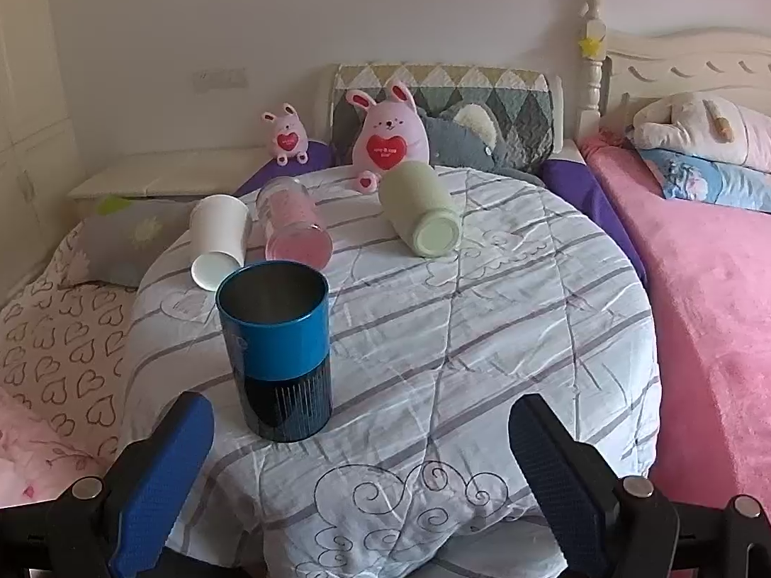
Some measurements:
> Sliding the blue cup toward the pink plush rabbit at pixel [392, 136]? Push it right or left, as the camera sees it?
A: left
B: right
B
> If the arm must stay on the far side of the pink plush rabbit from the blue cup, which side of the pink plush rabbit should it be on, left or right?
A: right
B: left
A
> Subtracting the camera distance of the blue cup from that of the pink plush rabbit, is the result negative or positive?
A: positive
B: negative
A
